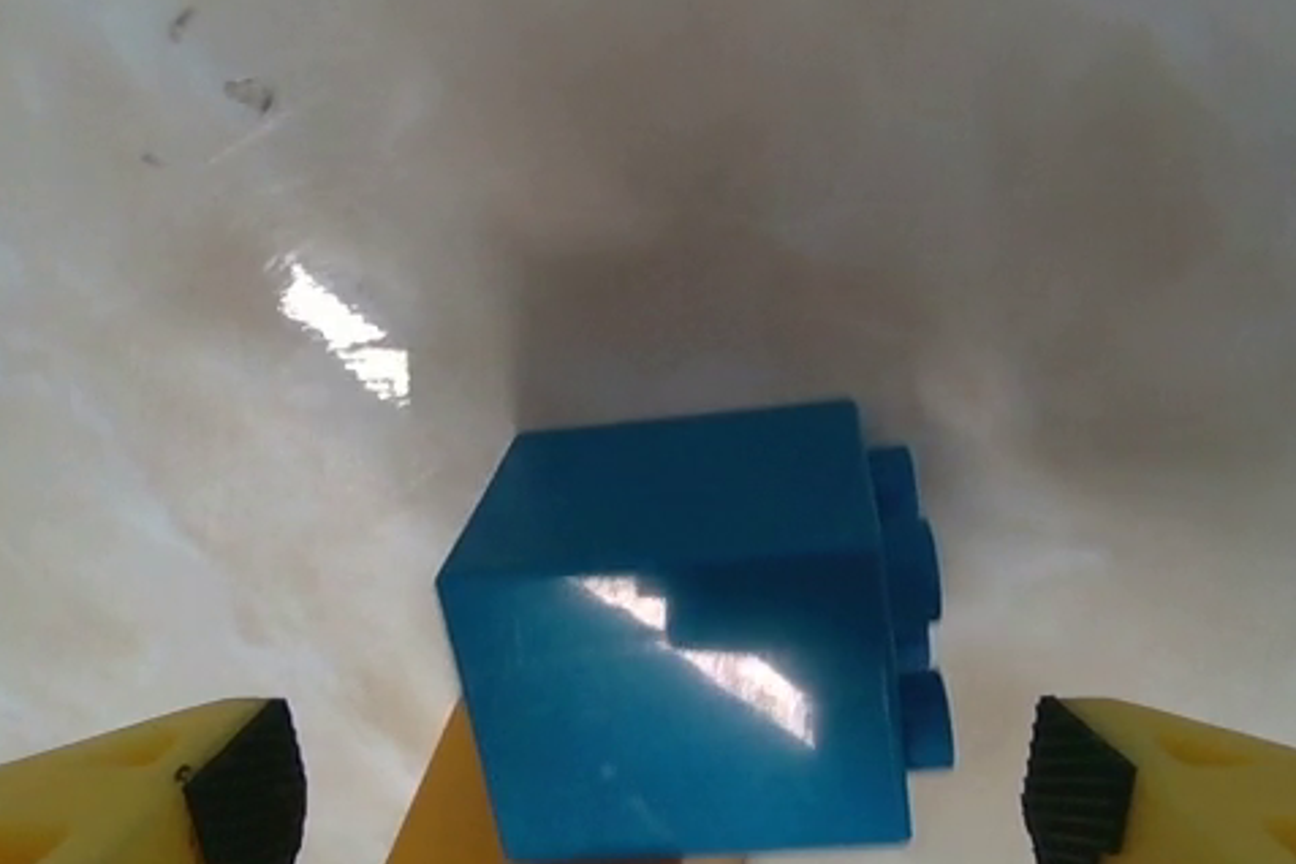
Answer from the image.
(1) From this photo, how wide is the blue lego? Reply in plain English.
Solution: My estimate is 4.3 centimeters.
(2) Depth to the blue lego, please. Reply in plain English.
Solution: 9.0 centimeters.
